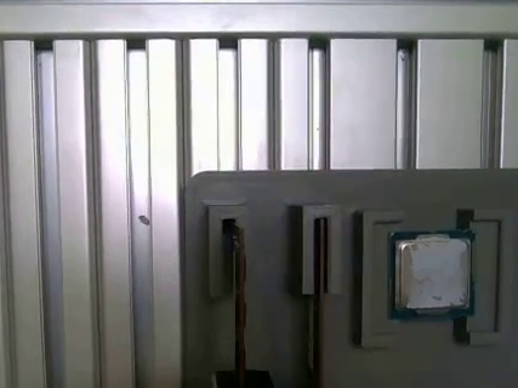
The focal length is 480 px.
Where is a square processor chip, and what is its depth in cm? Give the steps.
Location: (432, 286)
Opposite edges: (431, 232), (431, 318)
Apparent size = 318 - 232 = 86 px
Physical size ≈ 3.7 cm
Distance = focal length * physical size / apparent size = 480 * 3.7 / 86 = 20.7 cm
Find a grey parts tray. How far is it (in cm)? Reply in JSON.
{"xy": [461, 381], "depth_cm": 21.3}
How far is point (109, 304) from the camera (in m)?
0.21
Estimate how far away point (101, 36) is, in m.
0.20
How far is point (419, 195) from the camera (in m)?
0.20
